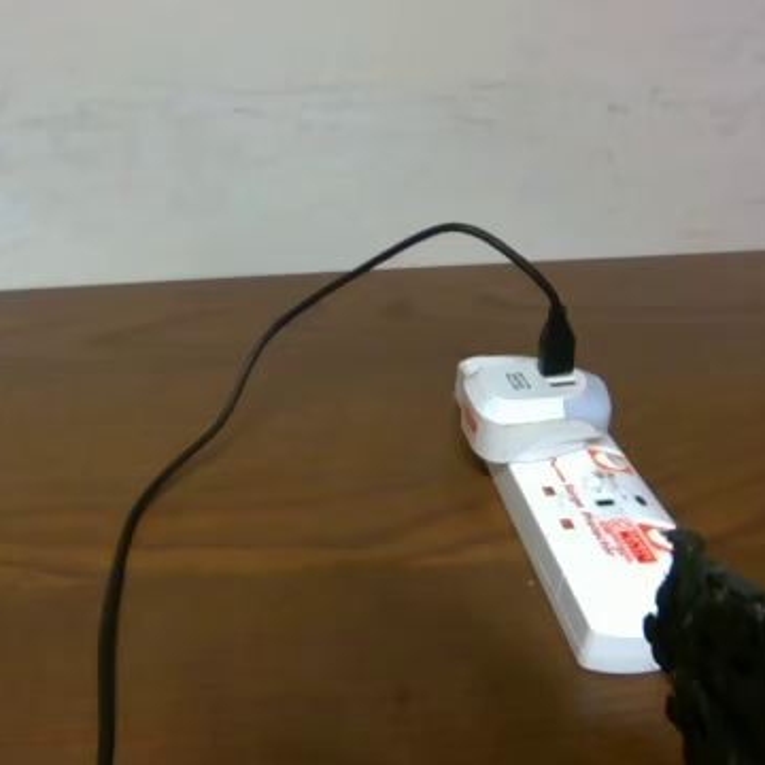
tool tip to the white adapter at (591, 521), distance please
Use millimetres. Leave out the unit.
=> 250
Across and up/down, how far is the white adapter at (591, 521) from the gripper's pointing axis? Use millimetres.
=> 131 to the right and 113 down
